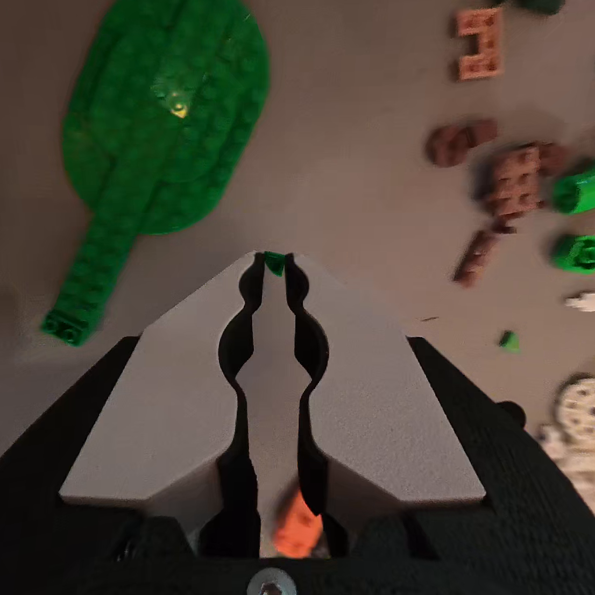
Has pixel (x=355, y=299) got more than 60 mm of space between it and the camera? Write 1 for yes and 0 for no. 1
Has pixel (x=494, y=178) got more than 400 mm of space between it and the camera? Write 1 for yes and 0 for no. 0
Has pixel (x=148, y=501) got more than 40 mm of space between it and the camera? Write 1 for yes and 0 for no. 1
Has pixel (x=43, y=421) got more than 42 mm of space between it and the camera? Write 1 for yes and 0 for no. 1
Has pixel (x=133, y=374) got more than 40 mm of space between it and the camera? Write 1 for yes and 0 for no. 1
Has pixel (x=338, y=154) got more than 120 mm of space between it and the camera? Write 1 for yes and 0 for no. 1
